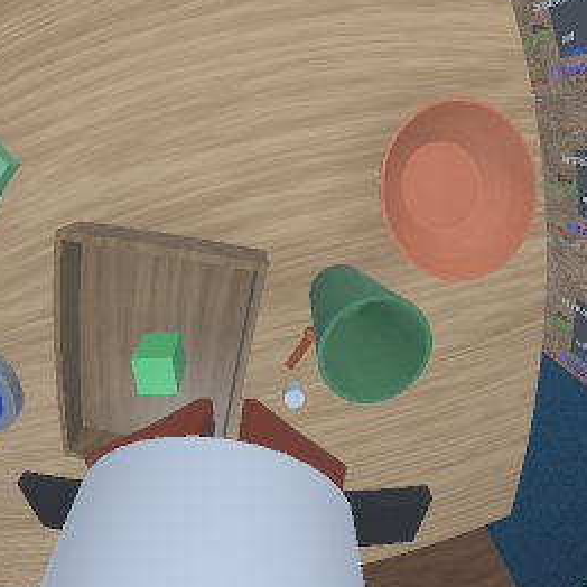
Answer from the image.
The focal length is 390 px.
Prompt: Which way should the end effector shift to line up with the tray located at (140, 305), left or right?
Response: Left.

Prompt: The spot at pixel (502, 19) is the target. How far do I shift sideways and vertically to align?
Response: Right: 7.8 inches, up: 8.4 inches.

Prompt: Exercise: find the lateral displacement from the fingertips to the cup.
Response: Right: 3.2 inches.

